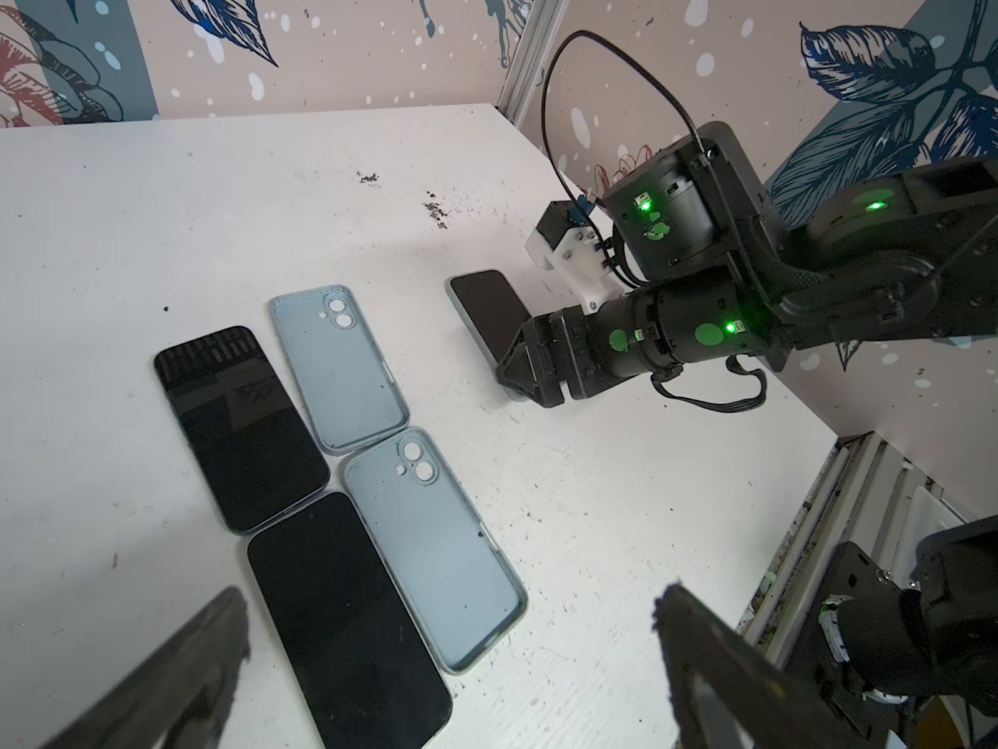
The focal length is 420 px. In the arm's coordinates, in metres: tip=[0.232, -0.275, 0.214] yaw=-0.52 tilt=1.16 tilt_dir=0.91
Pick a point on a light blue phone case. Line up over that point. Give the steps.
Light blue phone case: at (334, 357)
Spot straight below the gripper: (346, 681)
Gap right in the picture ≈ -0.040 m
Gap up in the picture ≈ 0.216 m
Picture right, in the arm's axes = (cos(yaw), sin(yaw)) = (cos(-0.52), sin(-0.52)) = (0.868, -0.497)
Picture up, in the arm's axes = (-sin(yaw), cos(yaw)) = (0.497, 0.868)
Move = gap right × picture right + gap up × picture up = -0.040 × (0.868, -0.497) + 0.216 × (0.497, 0.868) = (0.073, 0.207) m
Goal = tip + move = (0.232, -0.275) + (0.073, 0.207) = (0.305, -0.068) m
Distance to move = √(0.073² + 0.207²) = 0.219 m
Already lined up (within 0.02 m)? 0.219 ≥ 0.02, so no
